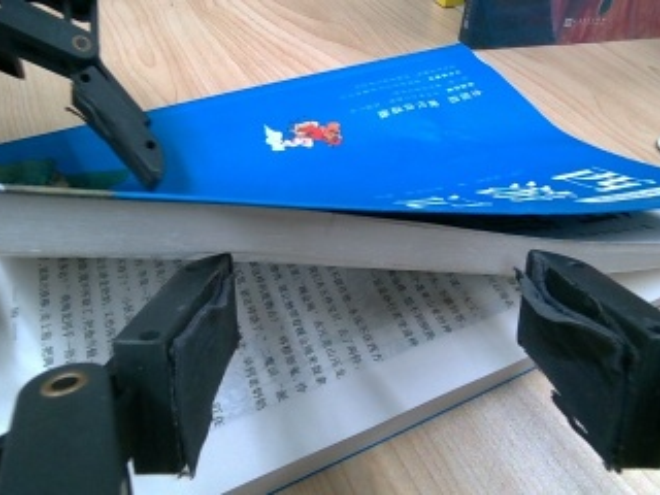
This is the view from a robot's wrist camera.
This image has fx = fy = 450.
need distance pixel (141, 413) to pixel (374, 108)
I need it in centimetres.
about 18.2 cm
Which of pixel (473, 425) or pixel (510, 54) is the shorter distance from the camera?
pixel (473, 425)
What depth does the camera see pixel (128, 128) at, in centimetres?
about 15.8 cm
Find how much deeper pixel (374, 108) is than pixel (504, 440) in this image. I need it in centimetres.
about 6.4 cm
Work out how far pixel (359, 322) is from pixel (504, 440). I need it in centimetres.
about 6.4 cm
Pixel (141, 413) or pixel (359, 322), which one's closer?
pixel (141, 413)
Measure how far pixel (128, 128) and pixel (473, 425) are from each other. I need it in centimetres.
about 15.9 cm
